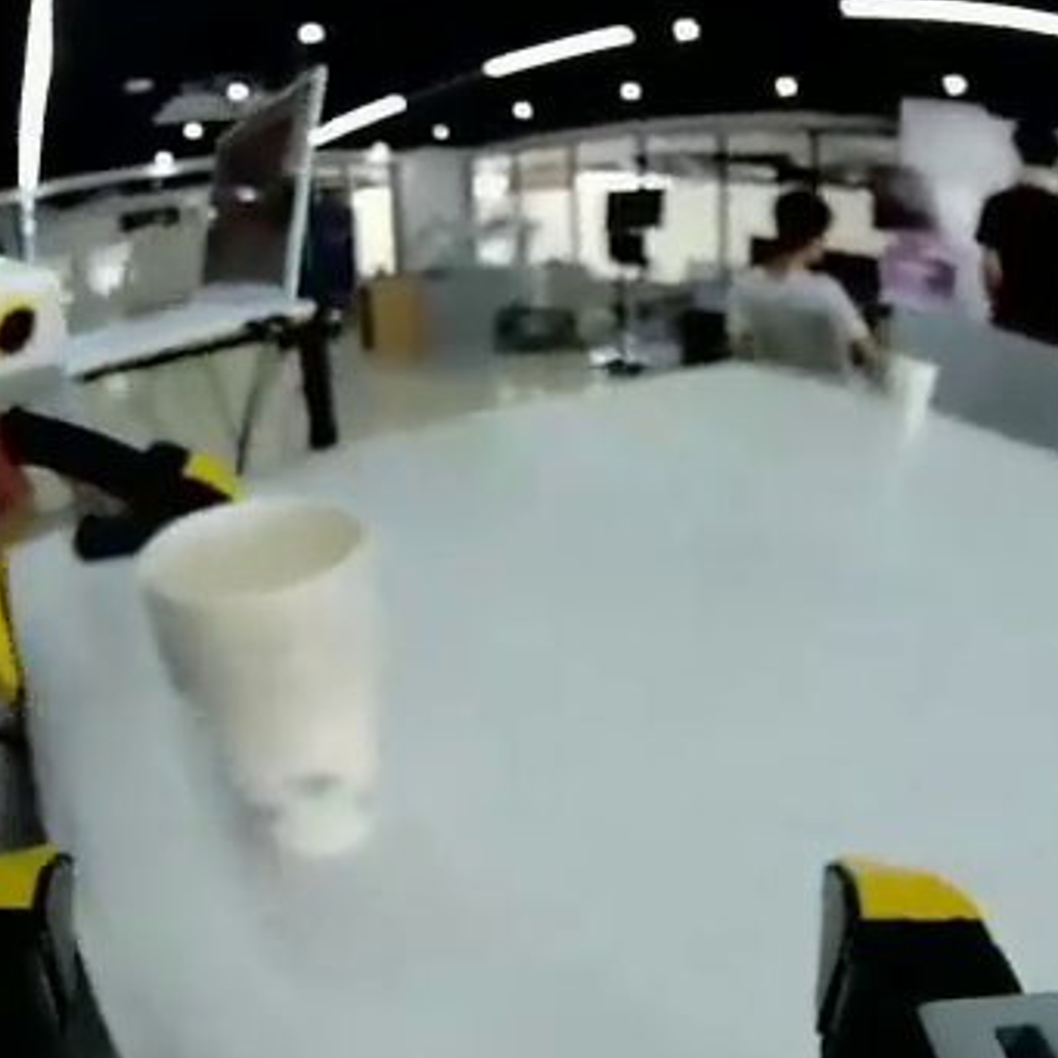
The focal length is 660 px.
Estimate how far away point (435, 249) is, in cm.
507.9
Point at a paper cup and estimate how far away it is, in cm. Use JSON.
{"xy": [274, 656], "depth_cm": 17.3}
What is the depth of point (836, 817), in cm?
21.6
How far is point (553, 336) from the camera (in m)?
4.935
